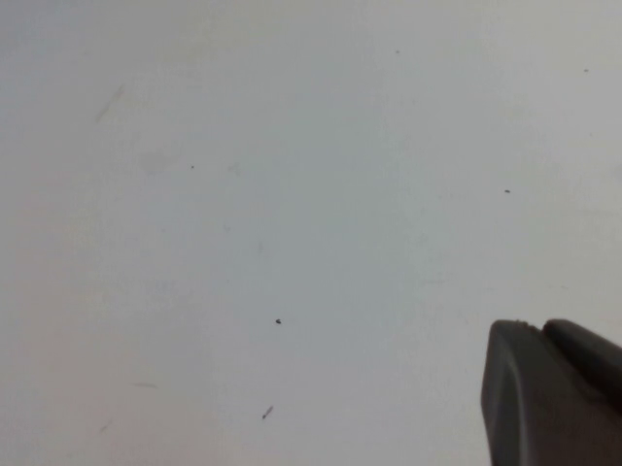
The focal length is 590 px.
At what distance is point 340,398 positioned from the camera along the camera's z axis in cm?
27.0

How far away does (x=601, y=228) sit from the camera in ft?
1.131

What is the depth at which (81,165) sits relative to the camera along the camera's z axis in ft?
1.304

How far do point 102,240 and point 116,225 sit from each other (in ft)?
0.044

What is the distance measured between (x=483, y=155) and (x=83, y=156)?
0.272 meters

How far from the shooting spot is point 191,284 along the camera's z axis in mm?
320

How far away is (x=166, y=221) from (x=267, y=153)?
9.0 cm

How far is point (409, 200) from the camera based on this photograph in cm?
36.7

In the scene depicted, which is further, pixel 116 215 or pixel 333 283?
pixel 116 215

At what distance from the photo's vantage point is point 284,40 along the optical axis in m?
0.528

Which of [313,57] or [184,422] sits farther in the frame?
[313,57]

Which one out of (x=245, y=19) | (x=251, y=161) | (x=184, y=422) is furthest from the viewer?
(x=245, y=19)

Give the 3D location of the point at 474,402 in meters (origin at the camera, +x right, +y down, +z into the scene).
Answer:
(0.075, 0.071, 0.267)

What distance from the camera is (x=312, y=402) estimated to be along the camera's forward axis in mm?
269

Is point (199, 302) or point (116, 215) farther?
point (116, 215)

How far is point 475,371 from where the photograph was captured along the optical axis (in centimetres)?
27.8

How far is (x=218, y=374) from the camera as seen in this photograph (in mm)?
281

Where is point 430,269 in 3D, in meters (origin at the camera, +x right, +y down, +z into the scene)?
(0.067, 0.013, 0.324)

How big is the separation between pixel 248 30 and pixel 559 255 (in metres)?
0.351

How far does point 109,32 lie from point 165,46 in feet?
0.197

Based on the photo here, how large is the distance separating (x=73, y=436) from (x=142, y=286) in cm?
8.6

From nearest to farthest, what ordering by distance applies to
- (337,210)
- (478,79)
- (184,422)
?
(184,422) < (337,210) < (478,79)

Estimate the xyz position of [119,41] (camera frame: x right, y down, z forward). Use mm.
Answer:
(-166, -181, 524)
